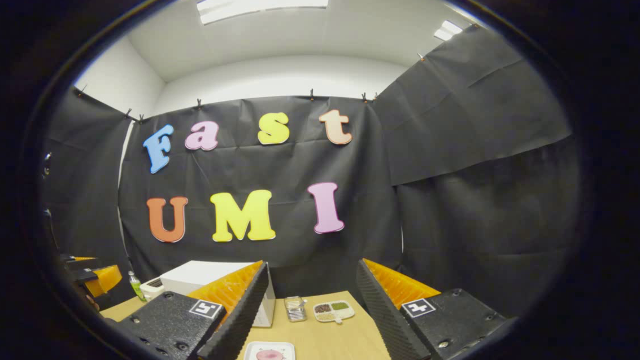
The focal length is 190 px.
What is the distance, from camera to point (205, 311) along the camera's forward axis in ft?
0.170

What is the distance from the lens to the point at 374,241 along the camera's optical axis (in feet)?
3.207

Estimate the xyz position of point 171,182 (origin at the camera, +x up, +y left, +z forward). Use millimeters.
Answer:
(3, 875, 801)

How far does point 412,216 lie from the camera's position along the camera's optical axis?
899 millimetres

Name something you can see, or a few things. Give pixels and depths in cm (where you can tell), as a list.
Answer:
- white plate (271, 355)
- small metal container (295, 308): 55.6 cm

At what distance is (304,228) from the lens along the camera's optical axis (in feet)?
3.101

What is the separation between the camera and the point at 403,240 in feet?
3.164

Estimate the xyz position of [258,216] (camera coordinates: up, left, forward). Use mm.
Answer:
(-225, 334, 928)

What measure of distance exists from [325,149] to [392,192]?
50.8 centimetres

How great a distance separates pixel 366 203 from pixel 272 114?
881mm

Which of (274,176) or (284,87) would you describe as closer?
(274,176)

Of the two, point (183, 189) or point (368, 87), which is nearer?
point (183, 189)

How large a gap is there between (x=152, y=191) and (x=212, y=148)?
19.64 inches

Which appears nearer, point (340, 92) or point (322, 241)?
point (322, 241)

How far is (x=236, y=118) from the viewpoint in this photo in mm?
1036

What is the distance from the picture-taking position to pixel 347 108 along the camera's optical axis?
1209mm

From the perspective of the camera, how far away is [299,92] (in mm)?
1279

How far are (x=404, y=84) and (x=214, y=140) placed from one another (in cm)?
125.1
